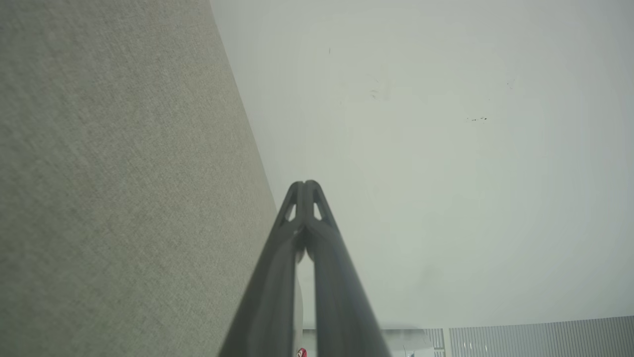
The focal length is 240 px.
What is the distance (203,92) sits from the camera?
0.27 metres

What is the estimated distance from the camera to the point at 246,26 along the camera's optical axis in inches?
19.51

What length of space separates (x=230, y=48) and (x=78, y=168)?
0.47 meters

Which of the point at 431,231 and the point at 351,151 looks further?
the point at 431,231

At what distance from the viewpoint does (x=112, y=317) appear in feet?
0.47

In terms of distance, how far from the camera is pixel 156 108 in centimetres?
19.3

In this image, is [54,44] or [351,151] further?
[351,151]

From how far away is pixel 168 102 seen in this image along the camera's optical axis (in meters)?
0.21

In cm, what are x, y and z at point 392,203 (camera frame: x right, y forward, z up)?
(23.6, 74.8, -10.0)

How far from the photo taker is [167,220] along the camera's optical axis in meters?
0.19

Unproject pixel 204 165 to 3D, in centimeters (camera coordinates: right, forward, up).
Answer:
(-11.6, 25.3, 0.6)

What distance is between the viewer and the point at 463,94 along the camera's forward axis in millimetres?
558

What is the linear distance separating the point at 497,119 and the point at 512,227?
412mm

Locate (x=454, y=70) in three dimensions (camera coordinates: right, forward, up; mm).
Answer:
(307, 530, 223)

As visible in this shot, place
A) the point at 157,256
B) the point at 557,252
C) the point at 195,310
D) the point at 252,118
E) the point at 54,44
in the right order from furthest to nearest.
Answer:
1. the point at 557,252
2. the point at 252,118
3. the point at 195,310
4. the point at 157,256
5. the point at 54,44

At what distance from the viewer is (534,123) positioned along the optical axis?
585mm

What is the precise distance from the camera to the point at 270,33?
50.3cm

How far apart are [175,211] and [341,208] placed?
60.4 cm

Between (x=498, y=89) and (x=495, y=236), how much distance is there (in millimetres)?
505

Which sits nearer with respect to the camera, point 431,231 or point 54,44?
point 54,44

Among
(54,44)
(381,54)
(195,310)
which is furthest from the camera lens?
(381,54)

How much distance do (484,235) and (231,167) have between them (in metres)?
0.86

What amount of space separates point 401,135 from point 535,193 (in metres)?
0.46
